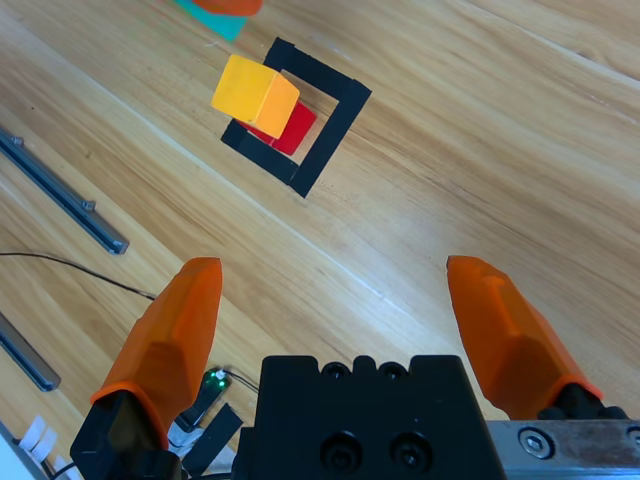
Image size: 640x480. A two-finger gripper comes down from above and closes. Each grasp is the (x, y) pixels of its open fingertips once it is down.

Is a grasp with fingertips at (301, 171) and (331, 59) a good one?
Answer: No

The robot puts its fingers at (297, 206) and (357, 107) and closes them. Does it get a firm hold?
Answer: No

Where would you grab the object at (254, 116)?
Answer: [[254, 48], [270, 162]]

